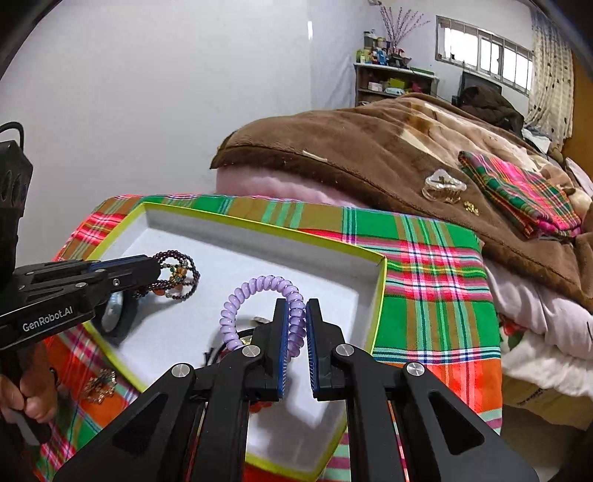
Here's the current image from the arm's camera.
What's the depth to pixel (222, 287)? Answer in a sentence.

Along the camera's viewing axis, pixel (222, 287) is 0.182 meters out.

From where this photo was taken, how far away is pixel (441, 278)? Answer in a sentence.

Looking through the camera, pixel (441, 278) is about 0.170 meters away.

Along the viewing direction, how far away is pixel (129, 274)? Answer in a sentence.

The distance from the camera to pixel (129, 274) comes out to 0.121 meters.

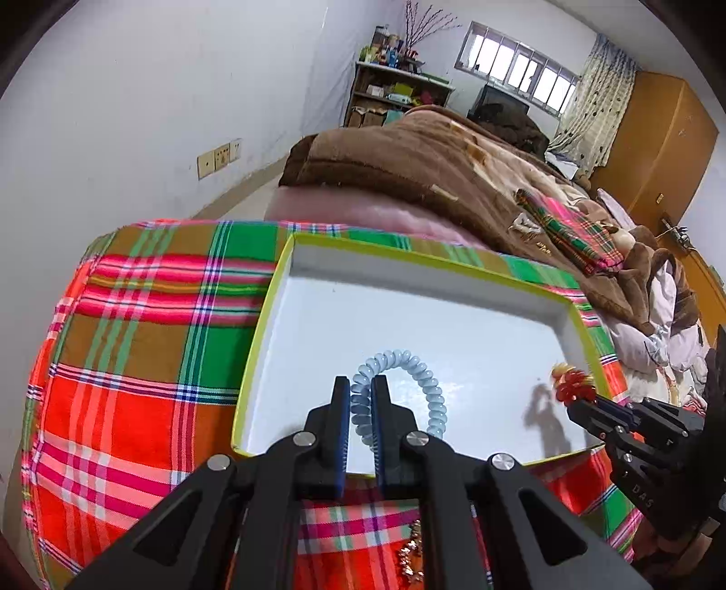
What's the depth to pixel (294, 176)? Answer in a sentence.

Along the camera's viewing axis, pixel (294, 176) is 0.336 meters out.

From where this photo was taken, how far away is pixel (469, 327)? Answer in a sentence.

Looking through the camera, pixel (469, 327) is about 0.213 meters away.

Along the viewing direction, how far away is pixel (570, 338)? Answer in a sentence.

The distance from the camera to pixel (570, 338) comes out to 0.222 meters.

